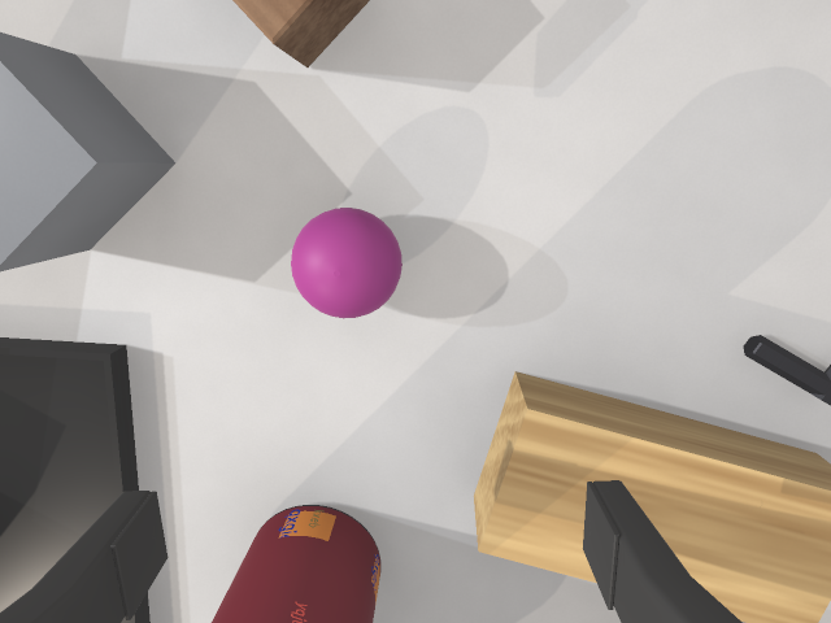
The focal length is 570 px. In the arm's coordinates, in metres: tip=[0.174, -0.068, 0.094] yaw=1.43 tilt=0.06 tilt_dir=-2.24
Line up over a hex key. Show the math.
Hex key: pixel (790, 366)
Where the gripper would land: (401, 379)
Gap right in the picture: about 0.135 m
Gap up in the picture: about 0.007 m
Picture right, in the arm's axes = (cos(yaw), sin(yaw)) = (cos(1.43), sin(1.43)) = (0.140, 0.990)
Picture up, in the arm's axes = (-sin(yaw), cos(yaw)) = (-0.990, 0.140)
Move = gap right * picture right + gap up * picture up = 0.135 * (0.140, 0.990) + 0.007 * (-0.990, 0.140) = (0.012, 0.135) m
Goal = tip + move = (0.174, -0.068) + (0.012, 0.135) = (0.186, 0.067) m
Length of the move = sqrt(0.012^2 + 0.135^2) = 0.136 m
Lined up to begin with (within 0.02 m)? 0.136 >= 0.02, so no
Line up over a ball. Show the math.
Ball: pixel (346, 262)
Where the gripper would land: (401, 379)
Gap right in the picture: about -0.012 m
Gap up in the picture: about 0.051 m
Picture right, in the arm's axes = (cos(yaw), sin(yaw)) = (cos(1.43), sin(1.43)) = (0.140, 0.990)
Picture up, in the arm's axes = (-sin(yaw), cos(yaw)) = (-0.990, 0.140)
Move = gap right * picture right + gap up * picture up = -0.012 * (0.140, 0.990) + 0.051 * (-0.990, 0.140) = (-0.052, -0.005) m
Goal = tip + move = (0.174, -0.068) + (-0.052, -0.005) = (0.122, -0.073) m
Length of the move = sqrt((-0.052)^2 + (-0.005)^2) = 0.052 m
Lined up to begin with (within 0.02 m)? 0.052 >= 0.02, so no
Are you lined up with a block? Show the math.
Block: pixel (682, 480)
Where the gripper would land: (401, 379)
Gap right in the picture: about 0.092 m
Gap up in the picture: about -0.021 m
Picture right, in the arm's axes = (cos(yaw), sin(yaw)) = (cos(1.43), sin(1.43)) = (0.140, 0.990)
Picture up, in the arm's axes = (-sin(yaw), cos(yaw)) = (-0.990, 0.140)
Move = gap right * picture right + gap up * picture up = 0.092 * (0.140, 0.990) + (-0.021) * (-0.990, 0.140) = (0.034, 0.088) m
Goal = tip + move = (0.174, -0.068) + (0.034, 0.088) = (0.208, 0.020) m
Length of the move = sqrt(0.034^2 + 0.088^2) = 0.094 m
Lined up (within 0.02 m)? 0.094 >= 0.02, so no
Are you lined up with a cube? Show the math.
Cube: pixel (64, 155)
Where the gripper would land: (401, 379)
Gap right in the picture: about -0.084 m
Gap up in the picture: about 0.083 m
Picture right, in the arm's axes = (cos(yaw), sin(yaw)) = (cos(1.43), sin(1.43)) = (0.140, 0.990)
Picture up, in the arm's axes = (-sin(yaw), cos(yaw)) = (-0.990, 0.140)
Move = gap right * picture right + gap up * picture up = -0.084 * (0.140, 0.990) + 0.083 * (-0.990, 0.140) = (-0.094, -0.072) m
Goal = tip + move = (0.174, -0.068) + (-0.094, -0.072) = (0.080, -0.140) m
Length of the move = sqrt((-0.094)^2 + (-0.072)^2) = 0.118 m
Lined up (within 0.02 m)? 0.118 >= 0.02, so no
